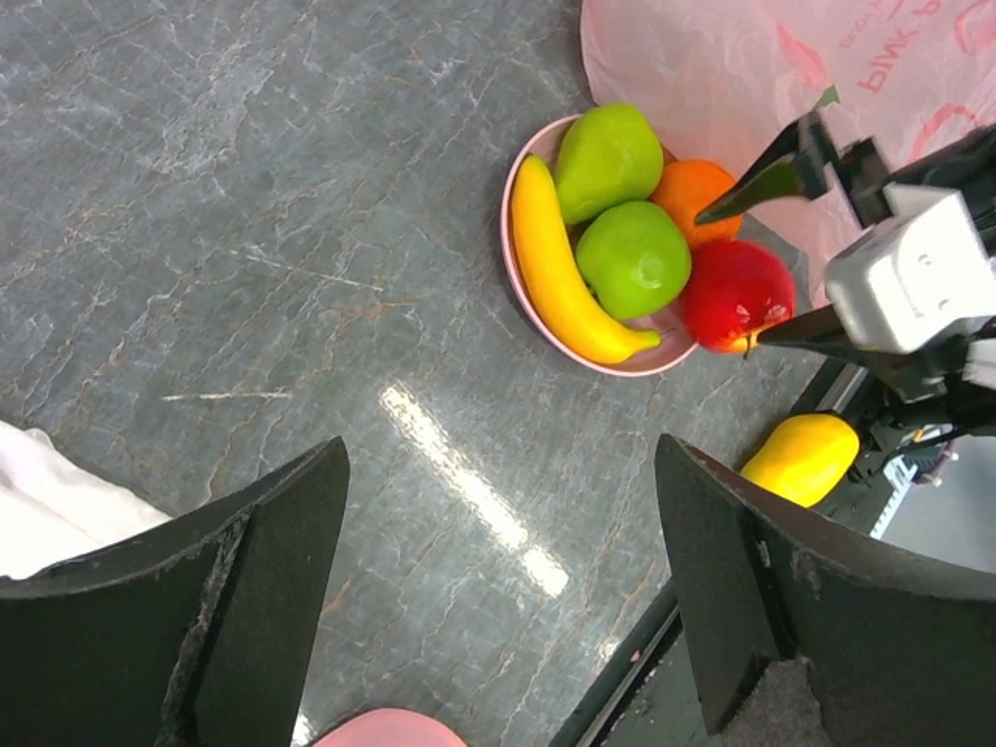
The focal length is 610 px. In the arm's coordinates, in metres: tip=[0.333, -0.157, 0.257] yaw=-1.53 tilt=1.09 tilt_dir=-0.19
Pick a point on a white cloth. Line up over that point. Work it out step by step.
White cloth: pixel (59, 512)
Going straight down, the gripper lands at: (342, 467)
Gap right in the image ≈ -0.137 m
Gap up in the image ≈ -0.023 m
Image right, in the arm's axes = (cos(yaw), sin(yaw)) = (cos(-1.53), sin(-1.53)) = (0.041, -0.999)
Image up, in the arm's axes = (-sin(yaw), cos(yaw)) = (0.999, 0.041)
Move = gap right · image right + gap up · image up = -0.137 · (0.041, -0.999) + (-0.023) · (0.999, 0.041) = (-0.029, 0.136) m
Goal = tip + move = (0.333, -0.157) + (-0.029, 0.136) = (0.304, -0.021) m
Length of the move = √((-0.029)² + 0.136²) = 0.139 m
Lined up already (within 0.02 m)? 0.139 ≥ 0.02, so no
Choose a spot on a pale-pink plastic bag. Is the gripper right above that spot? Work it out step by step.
Pale-pink plastic bag: pixel (721, 73)
Going straight down, the gripper lands at: (342, 467)
Gap right in the image ≈ 0.219 m
Gap up in the image ≈ 0.260 m
Image right, in the arm's axes = (cos(yaw), sin(yaw)) = (cos(-1.53), sin(-1.53)) = (0.041, -0.999)
Image up, in the arm's axes = (-sin(yaw), cos(yaw)) = (0.999, 0.041)
Move = gap right · image right + gap up · image up = 0.219 · (0.041, -0.999) + 0.260 · (0.999, 0.041) = (0.269, -0.208) m
Goal = tip + move = (0.333, -0.157) + (0.269, -0.208) = (0.602, -0.365) m
Length of the move = √(0.269² + (-0.208)²) = 0.340 m
Lined up (within 0.02 m)? 0.340 ≥ 0.02, so no
